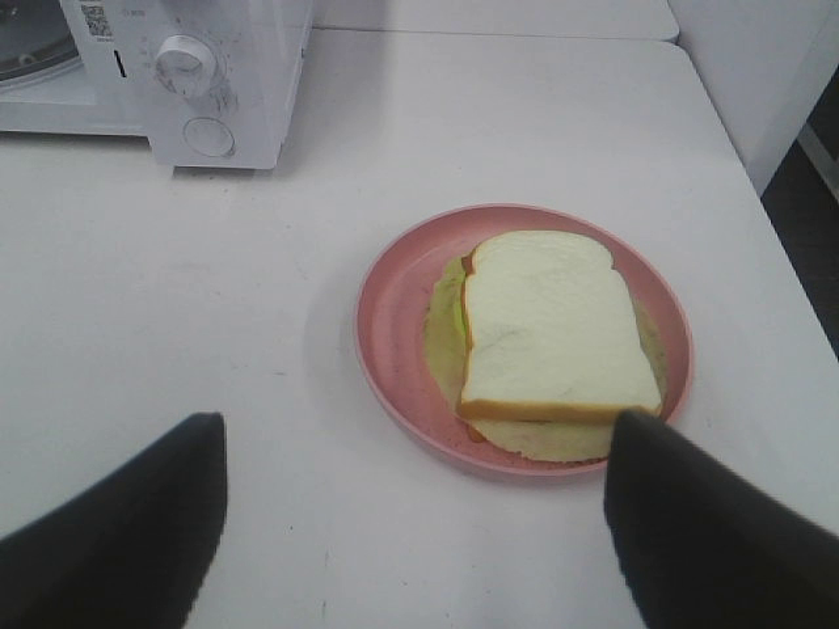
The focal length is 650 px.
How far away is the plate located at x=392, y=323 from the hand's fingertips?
~31.0 cm
